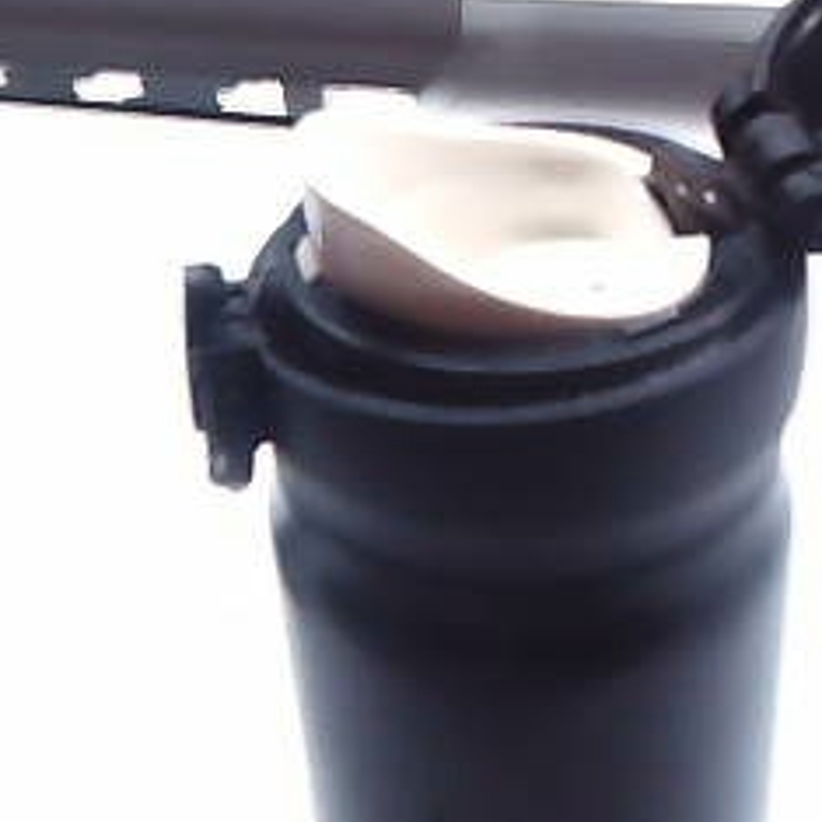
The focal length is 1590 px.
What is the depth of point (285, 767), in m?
0.384
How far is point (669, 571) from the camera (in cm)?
16.7
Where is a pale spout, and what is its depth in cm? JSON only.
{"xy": [501, 229], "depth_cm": 17.1}
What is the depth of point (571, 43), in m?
0.686
